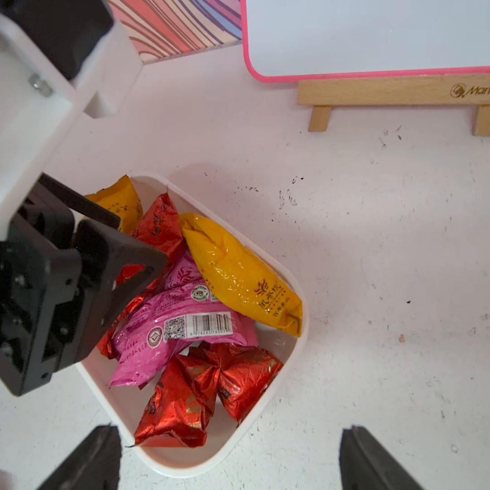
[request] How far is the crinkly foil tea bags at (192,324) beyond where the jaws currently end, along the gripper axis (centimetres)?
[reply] Approx. 12.6cm
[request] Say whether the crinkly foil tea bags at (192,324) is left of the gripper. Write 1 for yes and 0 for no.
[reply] 1
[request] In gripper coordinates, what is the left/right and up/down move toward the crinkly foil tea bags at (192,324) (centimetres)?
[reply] 3.6cm left; 4.8cm down
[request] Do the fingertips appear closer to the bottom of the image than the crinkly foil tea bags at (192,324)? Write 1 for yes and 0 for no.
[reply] 1
